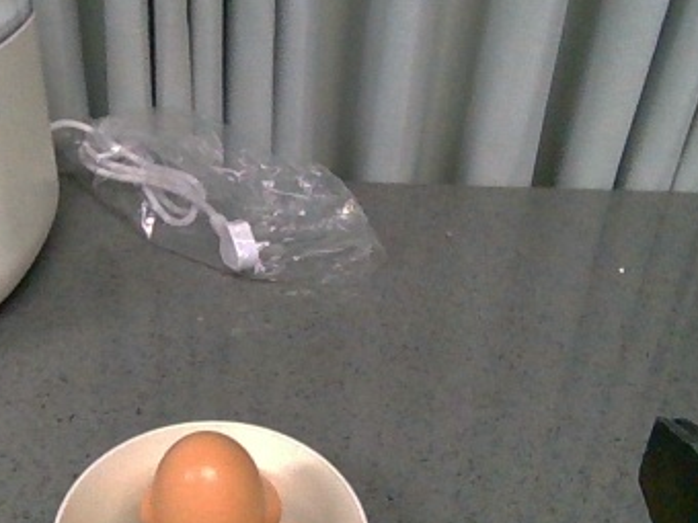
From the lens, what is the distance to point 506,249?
23.94 inches

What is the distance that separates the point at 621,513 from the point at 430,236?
0.26m

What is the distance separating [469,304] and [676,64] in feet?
0.91

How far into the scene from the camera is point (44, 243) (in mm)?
552

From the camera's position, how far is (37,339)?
0.46 meters

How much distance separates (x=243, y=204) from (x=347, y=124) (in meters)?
0.17

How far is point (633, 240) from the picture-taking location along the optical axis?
633 millimetres

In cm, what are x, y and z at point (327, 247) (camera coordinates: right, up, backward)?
(-1.6, 1.0, -54.6)

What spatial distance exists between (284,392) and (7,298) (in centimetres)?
19.1

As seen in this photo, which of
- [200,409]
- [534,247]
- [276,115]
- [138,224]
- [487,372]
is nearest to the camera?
[200,409]

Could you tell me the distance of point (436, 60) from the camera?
2.163ft

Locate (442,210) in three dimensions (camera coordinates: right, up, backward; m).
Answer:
(0.070, 0.040, -0.652)

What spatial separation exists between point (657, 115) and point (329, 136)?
0.858 feet

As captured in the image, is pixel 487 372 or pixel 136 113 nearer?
pixel 487 372

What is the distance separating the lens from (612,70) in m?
0.67

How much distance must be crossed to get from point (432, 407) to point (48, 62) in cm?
39.4

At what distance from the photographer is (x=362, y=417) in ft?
1.42

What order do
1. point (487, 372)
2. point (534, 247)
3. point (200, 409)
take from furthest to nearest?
1. point (534, 247)
2. point (487, 372)
3. point (200, 409)

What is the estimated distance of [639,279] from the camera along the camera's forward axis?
586mm

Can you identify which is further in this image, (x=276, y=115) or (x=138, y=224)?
(x=276, y=115)

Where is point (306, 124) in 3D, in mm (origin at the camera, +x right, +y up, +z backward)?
(-35, 111, -661)

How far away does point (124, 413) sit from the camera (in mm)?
414
